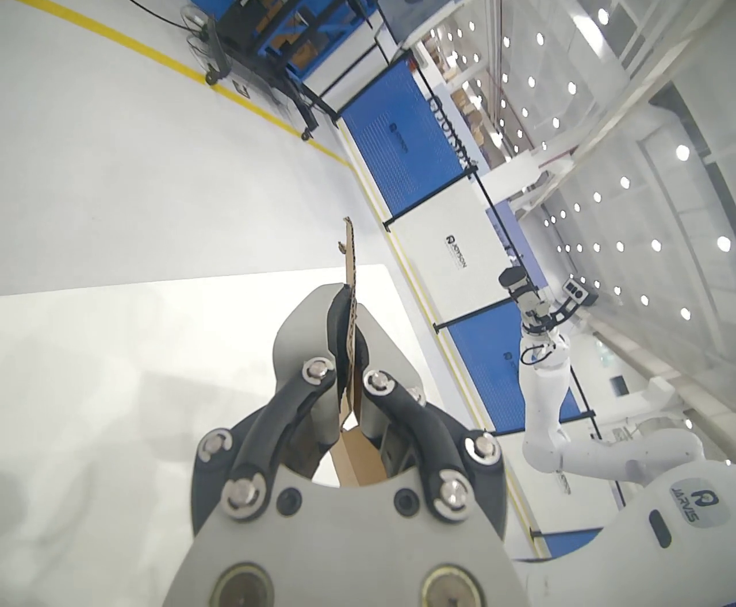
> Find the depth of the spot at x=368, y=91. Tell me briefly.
Measured from the camera, the spot at x=368, y=91 is 126.8 inches away.
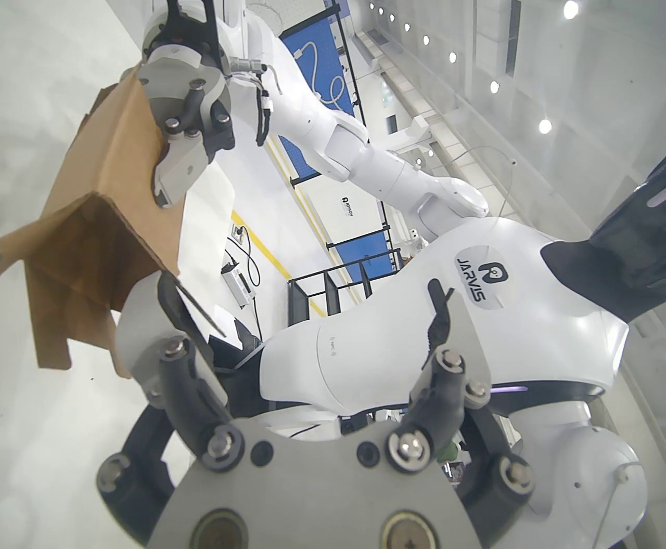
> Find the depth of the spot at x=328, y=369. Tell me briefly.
Measured from the camera, the spot at x=328, y=369 is 19.3 inches away.
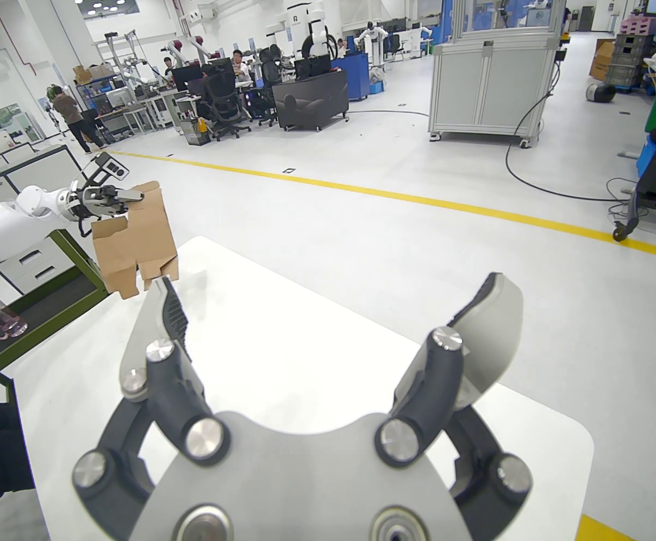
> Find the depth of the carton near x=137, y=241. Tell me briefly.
Measured from the camera, the carton near x=137, y=241 is 19.5 inches away.
